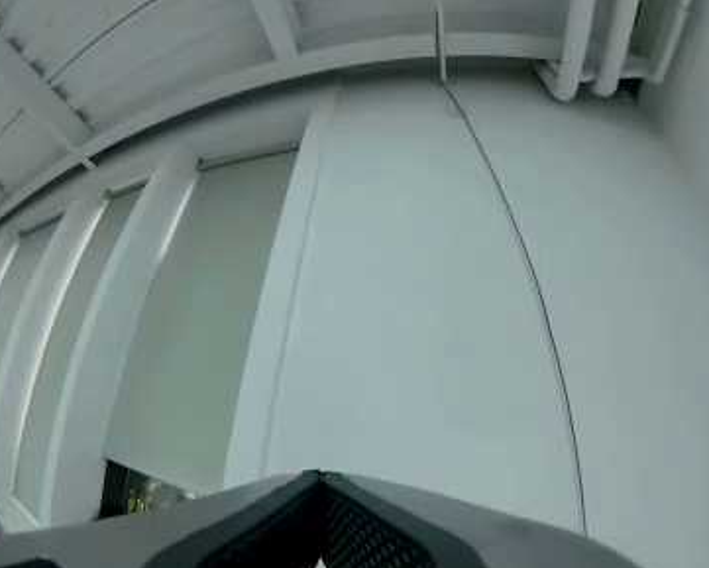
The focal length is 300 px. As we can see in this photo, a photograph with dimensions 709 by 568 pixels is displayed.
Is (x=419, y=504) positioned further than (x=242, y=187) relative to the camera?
No

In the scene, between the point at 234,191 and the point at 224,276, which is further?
the point at 234,191

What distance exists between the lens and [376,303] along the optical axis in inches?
29.89

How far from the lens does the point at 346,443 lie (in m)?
0.598

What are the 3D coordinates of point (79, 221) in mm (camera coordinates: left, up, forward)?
(1872, 515, 1576)

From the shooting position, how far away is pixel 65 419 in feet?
2.392

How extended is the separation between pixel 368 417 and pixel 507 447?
1.018 feet

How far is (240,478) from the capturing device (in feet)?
1.883

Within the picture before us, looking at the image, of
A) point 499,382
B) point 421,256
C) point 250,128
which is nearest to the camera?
point 499,382

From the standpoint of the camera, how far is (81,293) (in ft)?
4.366

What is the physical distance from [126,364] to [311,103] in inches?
57.38

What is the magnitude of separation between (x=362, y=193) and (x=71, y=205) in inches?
83.23

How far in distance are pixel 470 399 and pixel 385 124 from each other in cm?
104.2

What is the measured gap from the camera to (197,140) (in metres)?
1.483

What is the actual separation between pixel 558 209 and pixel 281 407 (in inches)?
37.41

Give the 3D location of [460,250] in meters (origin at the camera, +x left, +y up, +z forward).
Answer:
(-0.284, 0.093, 0.790)

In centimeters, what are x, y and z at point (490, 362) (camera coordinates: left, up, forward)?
(-30.9, -17.0, 63.0)

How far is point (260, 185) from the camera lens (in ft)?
4.532

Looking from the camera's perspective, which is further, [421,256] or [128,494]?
[128,494]

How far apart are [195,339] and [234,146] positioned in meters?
1.094

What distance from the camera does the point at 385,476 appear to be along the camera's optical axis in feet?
1.793

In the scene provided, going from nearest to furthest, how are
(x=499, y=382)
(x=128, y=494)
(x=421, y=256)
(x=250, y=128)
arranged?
(x=499, y=382) → (x=421, y=256) → (x=128, y=494) → (x=250, y=128)

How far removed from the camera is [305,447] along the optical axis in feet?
1.990
